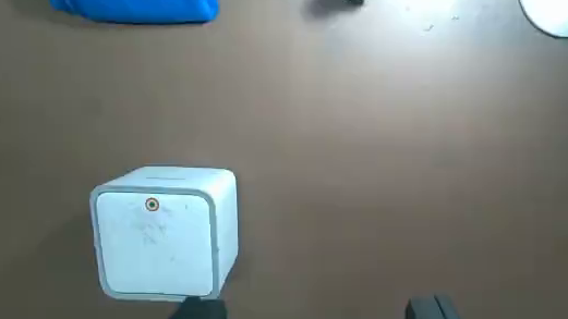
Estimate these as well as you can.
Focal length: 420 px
Is the white box @ x=164, y=219 small enough across to fit a 0.1m opening? True or false? -> False
Where along the depth axis is the white box @ x=164, y=219, counting from the camera? -> 0.490m
